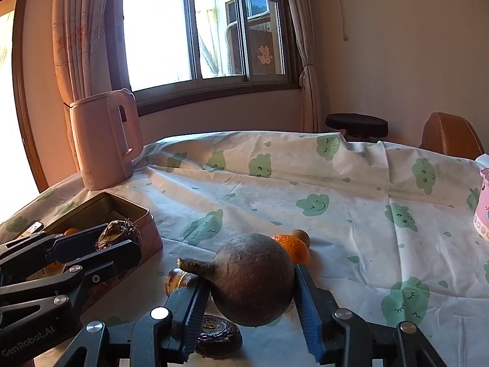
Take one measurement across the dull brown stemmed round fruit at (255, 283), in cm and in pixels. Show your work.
Real size ≈ 4.3 cm
Edges: (221, 247), (282, 313)
Size in pixels = sqrt((282 - 221)^2 + (313 - 247)^2) = 90 px
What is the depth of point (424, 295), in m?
0.150
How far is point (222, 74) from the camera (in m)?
1.550
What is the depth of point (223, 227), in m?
0.277
